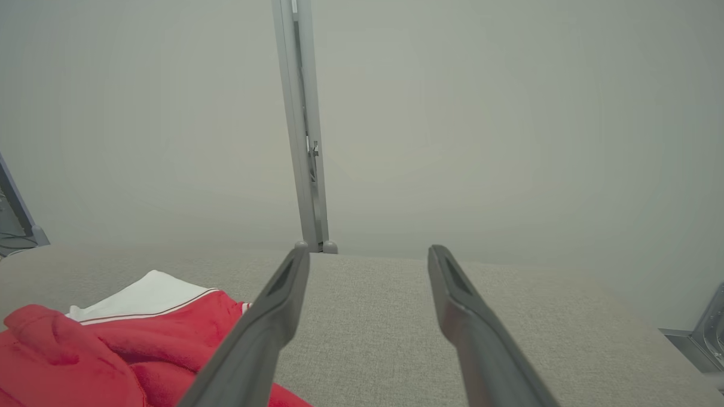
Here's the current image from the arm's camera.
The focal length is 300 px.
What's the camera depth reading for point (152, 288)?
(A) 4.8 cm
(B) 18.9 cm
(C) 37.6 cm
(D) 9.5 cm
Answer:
C
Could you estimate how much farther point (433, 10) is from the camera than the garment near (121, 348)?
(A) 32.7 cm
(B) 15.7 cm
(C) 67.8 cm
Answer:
A
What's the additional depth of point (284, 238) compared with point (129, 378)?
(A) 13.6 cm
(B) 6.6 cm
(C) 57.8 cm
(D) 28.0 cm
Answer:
C
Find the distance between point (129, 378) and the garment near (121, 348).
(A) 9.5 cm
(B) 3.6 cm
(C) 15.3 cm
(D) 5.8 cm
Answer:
B
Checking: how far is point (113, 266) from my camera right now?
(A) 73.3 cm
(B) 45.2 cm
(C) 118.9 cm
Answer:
B
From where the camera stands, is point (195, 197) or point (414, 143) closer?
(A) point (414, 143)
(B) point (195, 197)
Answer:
A
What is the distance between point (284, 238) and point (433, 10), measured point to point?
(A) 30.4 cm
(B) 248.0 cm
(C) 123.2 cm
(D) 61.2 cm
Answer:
D
